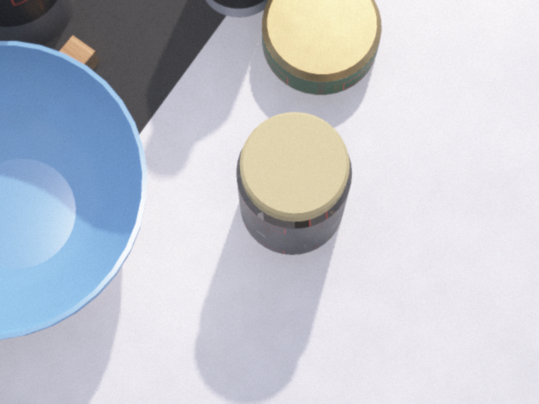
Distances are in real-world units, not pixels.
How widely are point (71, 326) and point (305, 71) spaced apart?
0.782 ft

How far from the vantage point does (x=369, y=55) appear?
2.413 ft

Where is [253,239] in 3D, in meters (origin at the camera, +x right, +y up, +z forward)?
(-0.011, -0.026, 0.736)

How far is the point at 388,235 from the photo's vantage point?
0.74m

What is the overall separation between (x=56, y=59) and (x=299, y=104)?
0.583ft

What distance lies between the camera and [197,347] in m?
0.72

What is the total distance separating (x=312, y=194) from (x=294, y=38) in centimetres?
15.0

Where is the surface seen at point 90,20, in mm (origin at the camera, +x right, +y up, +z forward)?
(-132, 134, 778)

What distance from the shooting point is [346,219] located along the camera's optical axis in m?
0.74

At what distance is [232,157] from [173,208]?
55 millimetres

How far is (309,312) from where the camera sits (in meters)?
0.72

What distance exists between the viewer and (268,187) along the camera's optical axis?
63.7 centimetres

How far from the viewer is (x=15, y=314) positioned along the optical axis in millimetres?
696

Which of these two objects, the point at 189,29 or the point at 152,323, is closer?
the point at 152,323

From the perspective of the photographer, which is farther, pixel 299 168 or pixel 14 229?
pixel 14 229

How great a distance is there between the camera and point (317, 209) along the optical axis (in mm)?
634

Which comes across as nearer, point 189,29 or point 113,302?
point 113,302

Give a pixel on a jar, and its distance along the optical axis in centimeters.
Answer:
[293,183], 63.7 centimeters
